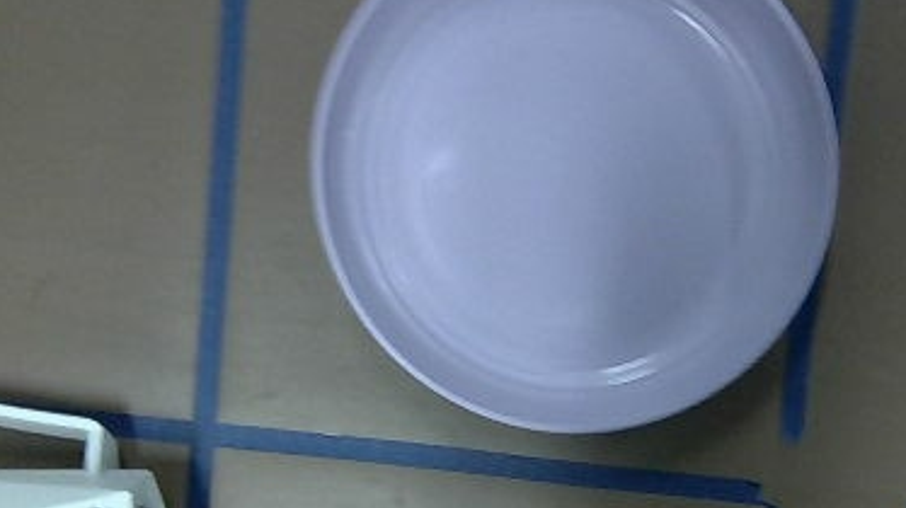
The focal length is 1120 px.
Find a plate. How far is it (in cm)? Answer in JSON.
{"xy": [575, 139], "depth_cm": 44.8}
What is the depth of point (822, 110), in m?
0.43
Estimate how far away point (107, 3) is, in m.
0.44
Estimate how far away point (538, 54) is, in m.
0.44
